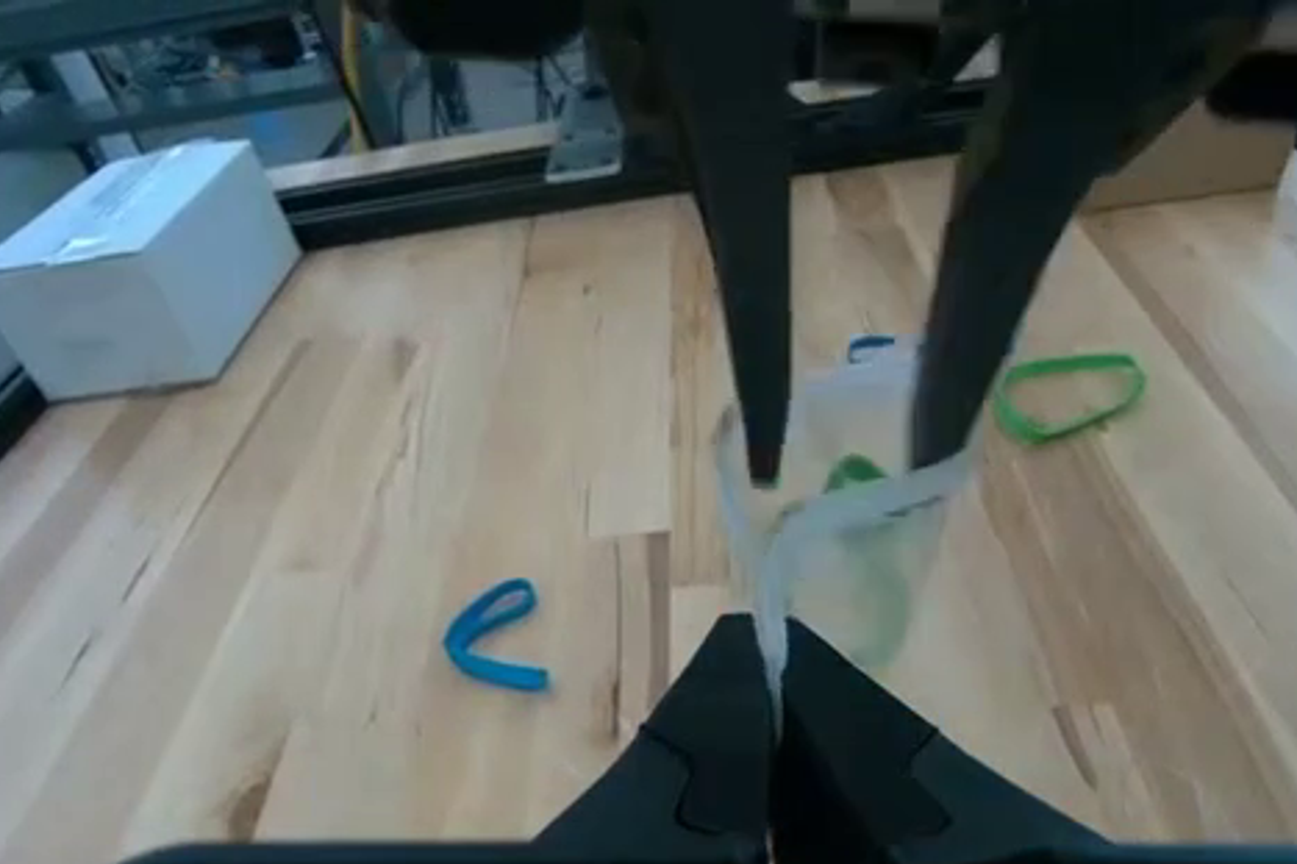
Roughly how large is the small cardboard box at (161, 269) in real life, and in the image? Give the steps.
Real size ≈ 17.5 cm
Opposite edges: (26, 366), (271, 192)
Apparent size = sqrt((271 - 26)^2 + (366 - 192)^2) = 301 px
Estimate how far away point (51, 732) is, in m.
0.33
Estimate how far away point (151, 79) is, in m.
2.94
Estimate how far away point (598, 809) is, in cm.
6.2
